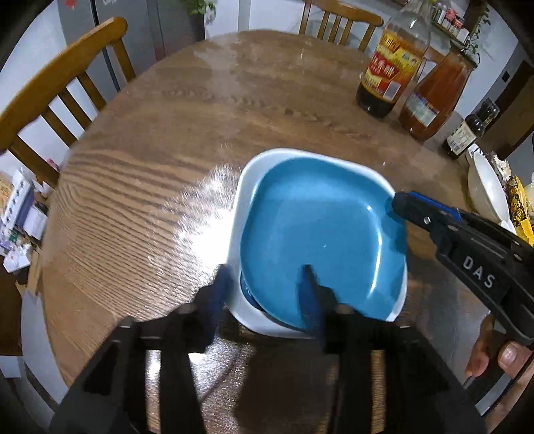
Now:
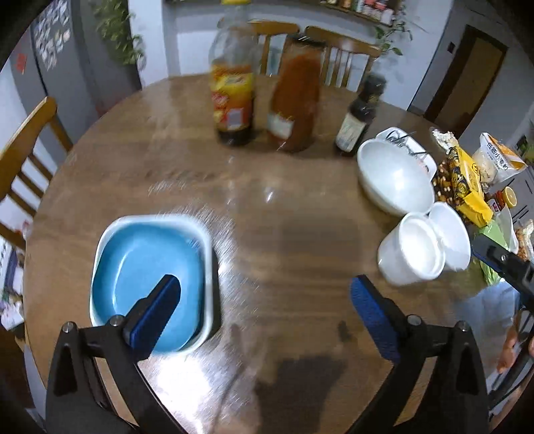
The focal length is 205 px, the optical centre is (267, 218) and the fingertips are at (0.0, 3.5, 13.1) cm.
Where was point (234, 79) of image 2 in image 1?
[408, 57]
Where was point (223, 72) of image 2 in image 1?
[400, 46]
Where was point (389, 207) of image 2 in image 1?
[491, 211]
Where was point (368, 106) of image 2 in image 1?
[482, 123]
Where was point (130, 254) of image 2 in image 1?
[299, 195]
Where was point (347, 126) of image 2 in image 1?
[462, 134]
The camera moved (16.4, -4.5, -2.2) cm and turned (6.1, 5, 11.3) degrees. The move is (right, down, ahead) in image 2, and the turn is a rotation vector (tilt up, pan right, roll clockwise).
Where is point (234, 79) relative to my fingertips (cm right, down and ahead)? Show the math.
In image 1: (408, 57)
Lens distortion: too large to triangulate
Depth: about 20.5 cm
Right of the camera: about -4.1 cm
Down from the camera: about -16.8 cm
From the fingertips = (right, down, depth) - fingertips = (-4.1, -16.8, 20.5) - (0.0, 3.5, 13.1) = (-4.1, -20.3, 7.4) cm
Between the fingers? no
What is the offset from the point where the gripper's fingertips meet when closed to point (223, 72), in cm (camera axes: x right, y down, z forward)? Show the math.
In image 1: (400, 46)
Lens distortion: too large to triangulate
Depth: about 19.7 cm
Right of the camera: about -5.4 cm
Down from the camera: about -17.5 cm
From the fingertips = (right, down, depth) - fingertips = (-5.4, -17.5, 19.7) - (0.0, 3.5, 13.1) = (-5.4, -21.0, 6.6) cm
Between the fingers? no
